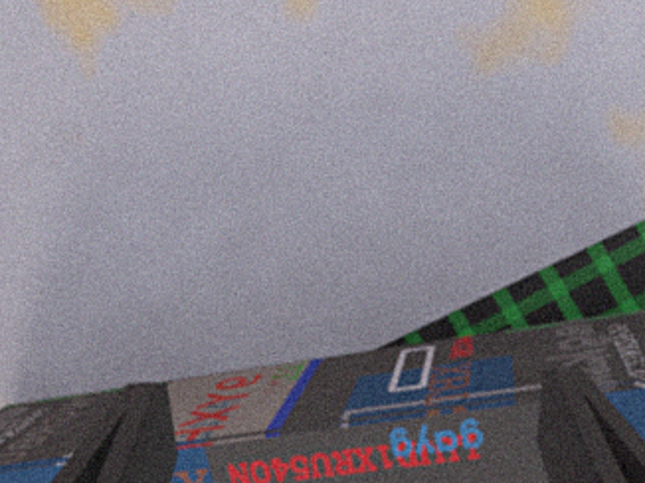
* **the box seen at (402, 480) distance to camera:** 0.109 meters.
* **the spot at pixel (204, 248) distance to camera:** 0.142 meters.
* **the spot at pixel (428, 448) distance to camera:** 0.107 meters.
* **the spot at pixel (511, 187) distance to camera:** 0.128 meters.
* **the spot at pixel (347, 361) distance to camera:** 0.135 meters.
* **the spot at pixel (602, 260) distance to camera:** 0.129 meters.
